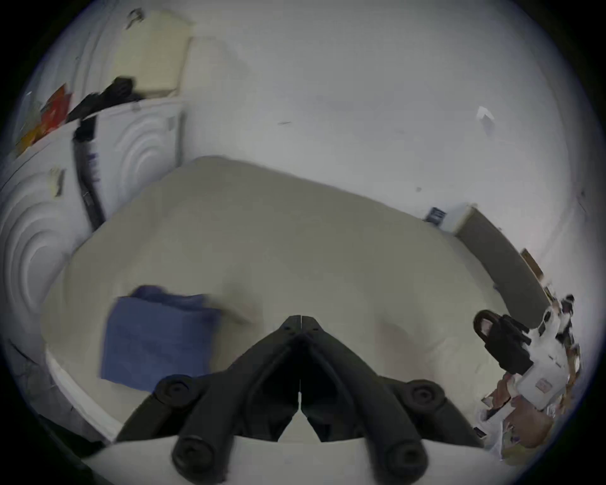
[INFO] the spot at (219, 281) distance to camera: 35.4 centimeters.
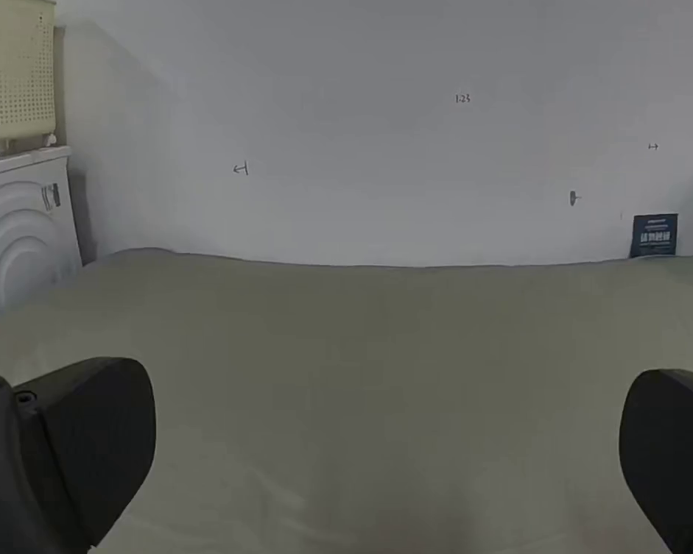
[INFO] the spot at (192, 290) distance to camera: 102.1 centimeters.
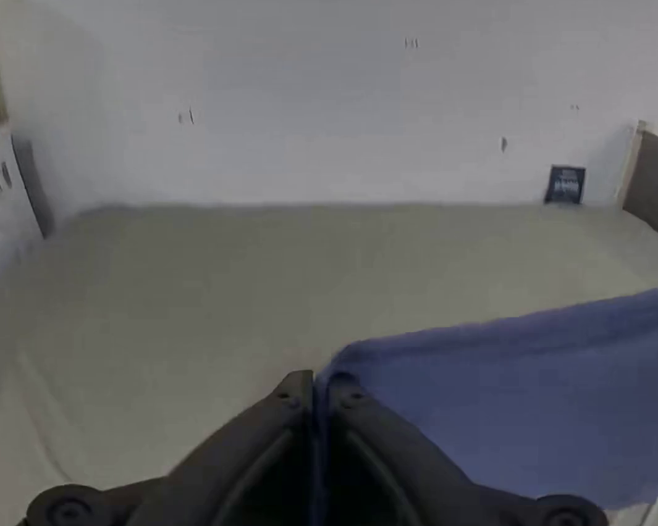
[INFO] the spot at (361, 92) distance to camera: 88.8 centimeters.
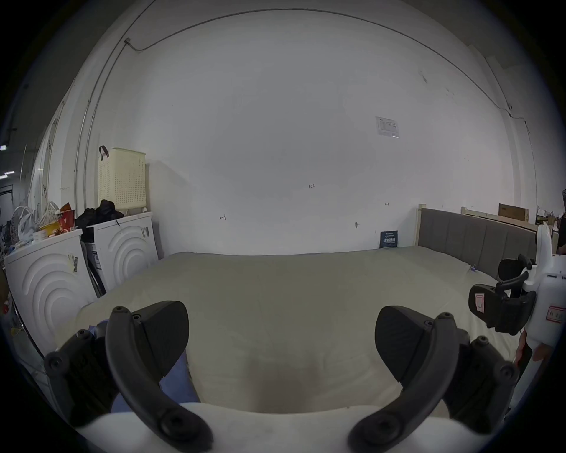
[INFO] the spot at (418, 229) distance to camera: 109.3 centimeters.
